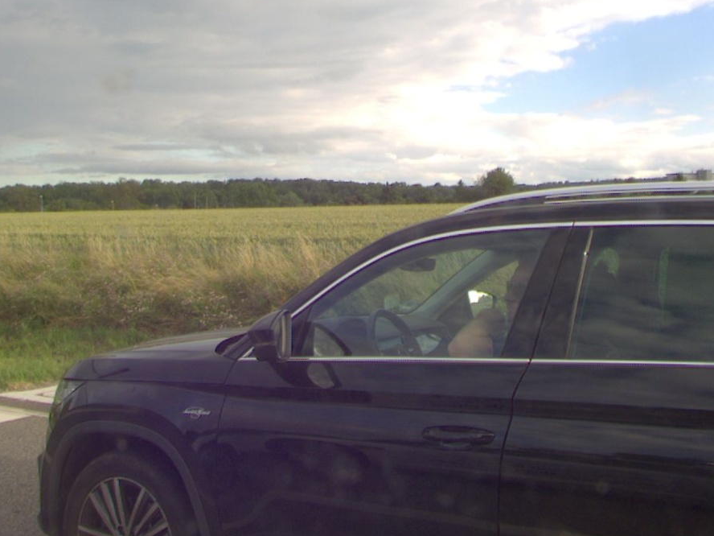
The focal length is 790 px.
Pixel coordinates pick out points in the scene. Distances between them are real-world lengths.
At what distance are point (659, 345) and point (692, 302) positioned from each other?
32cm

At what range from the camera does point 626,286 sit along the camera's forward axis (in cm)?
243

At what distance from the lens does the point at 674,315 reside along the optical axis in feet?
7.36

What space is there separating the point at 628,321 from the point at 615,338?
5.9 inches

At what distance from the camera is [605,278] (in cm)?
240

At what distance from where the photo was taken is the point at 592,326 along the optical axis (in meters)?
2.36

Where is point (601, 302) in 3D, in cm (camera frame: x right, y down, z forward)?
(66, 9, 221)

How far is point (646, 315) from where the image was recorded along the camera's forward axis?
233 centimetres

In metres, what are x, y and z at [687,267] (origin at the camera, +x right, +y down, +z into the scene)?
(0.96, 0.00, 2.37)

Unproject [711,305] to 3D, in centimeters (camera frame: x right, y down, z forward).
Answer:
(90, 9, 207)

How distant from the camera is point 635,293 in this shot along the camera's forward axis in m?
2.36

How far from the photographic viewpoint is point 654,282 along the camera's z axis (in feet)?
7.76

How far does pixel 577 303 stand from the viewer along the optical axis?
2.43 metres

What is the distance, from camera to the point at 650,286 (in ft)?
7.85
